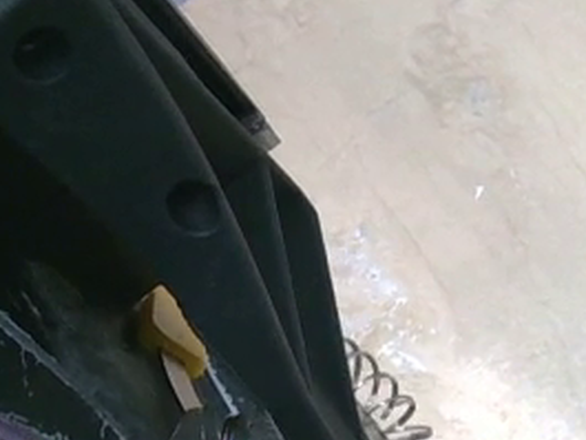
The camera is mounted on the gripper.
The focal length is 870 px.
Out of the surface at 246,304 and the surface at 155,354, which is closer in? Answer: The surface at 246,304.
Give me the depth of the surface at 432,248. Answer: 18.8 inches.
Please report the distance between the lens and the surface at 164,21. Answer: 6.2 inches.
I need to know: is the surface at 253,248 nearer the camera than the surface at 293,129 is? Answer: Yes.
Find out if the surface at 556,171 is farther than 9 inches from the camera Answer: Yes.
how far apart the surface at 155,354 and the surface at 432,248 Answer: 12.8 inches.
